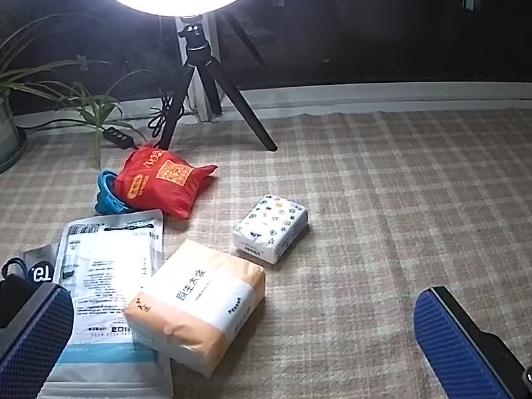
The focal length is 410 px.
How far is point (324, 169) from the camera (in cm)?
53.5
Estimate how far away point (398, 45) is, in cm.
63.7
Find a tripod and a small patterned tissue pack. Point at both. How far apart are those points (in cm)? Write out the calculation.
Tripod: pixel (197, 51), depth ≈ 50.0 cm
Small patterned tissue pack: pixel (270, 227), depth ≈ 42.0 cm
Gap in the image plane ≈ 22.7 cm
Depth gap = 50.0 − 42.0 = 8.0 cm
Distance = √(gap in the image plane² + depth gap²) = √(22.7² + 8.0²) = 24.1 cm
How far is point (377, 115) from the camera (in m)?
0.636
